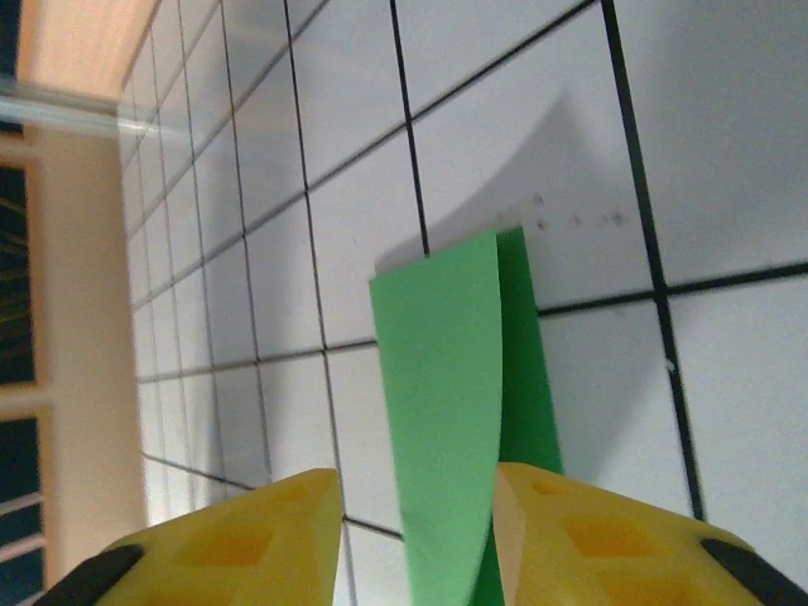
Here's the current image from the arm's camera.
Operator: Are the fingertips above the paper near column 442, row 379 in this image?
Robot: No.
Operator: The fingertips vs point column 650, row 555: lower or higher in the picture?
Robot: Higher.
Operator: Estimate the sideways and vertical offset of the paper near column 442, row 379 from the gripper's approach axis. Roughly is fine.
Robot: Right by 2 centimeters, down by 6 centimeters.
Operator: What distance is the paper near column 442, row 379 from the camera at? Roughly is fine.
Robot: 23 centimeters.
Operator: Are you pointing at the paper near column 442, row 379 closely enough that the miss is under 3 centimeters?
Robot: No.
